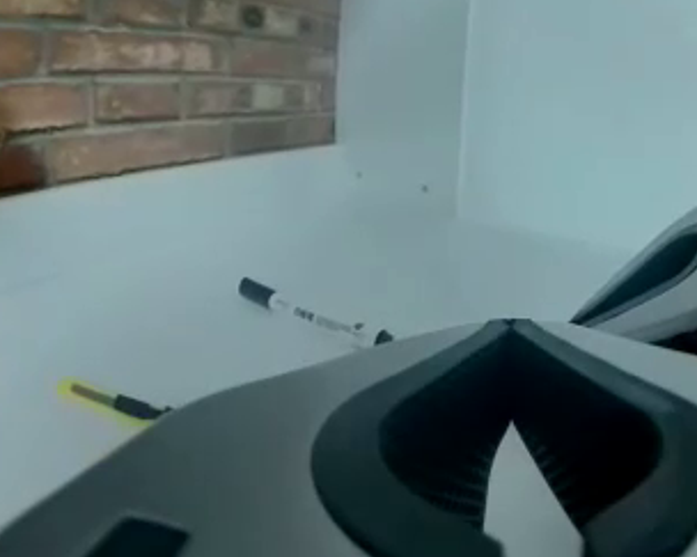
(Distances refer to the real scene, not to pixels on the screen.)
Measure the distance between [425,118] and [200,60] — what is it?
323mm

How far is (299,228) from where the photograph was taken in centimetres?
45.9

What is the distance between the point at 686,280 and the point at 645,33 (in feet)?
1.140

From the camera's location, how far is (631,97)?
253 millimetres

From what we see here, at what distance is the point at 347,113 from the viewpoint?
53.1cm

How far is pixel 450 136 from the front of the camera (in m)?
0.422

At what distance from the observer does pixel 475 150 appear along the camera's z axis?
41.3 cm

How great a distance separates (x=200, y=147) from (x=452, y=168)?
0.355 meters

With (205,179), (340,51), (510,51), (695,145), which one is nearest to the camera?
(695,145)

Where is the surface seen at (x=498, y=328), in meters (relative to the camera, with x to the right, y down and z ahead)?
(0.044, 0.018, 0.105)

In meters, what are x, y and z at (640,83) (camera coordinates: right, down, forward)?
(0.306, -0.197, 0.239)

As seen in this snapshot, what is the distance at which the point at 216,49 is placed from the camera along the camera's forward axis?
17.30 inches

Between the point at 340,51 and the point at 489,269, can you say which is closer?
the point at 489,269

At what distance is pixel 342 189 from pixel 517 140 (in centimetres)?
30.2

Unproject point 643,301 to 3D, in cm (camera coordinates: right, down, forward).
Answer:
(10.6, 1.8, 10.4)

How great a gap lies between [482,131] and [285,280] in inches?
11.55

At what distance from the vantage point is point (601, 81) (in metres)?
0.267

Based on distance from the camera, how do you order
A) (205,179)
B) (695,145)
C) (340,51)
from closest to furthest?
(695,145) < (205,179) < (340,51)

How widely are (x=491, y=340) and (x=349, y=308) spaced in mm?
207

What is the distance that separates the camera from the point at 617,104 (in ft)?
0.877

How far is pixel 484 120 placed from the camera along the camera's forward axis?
38.6 cm

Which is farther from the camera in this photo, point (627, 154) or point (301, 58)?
point (301, 58)

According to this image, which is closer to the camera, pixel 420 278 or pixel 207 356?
pixel 207 356
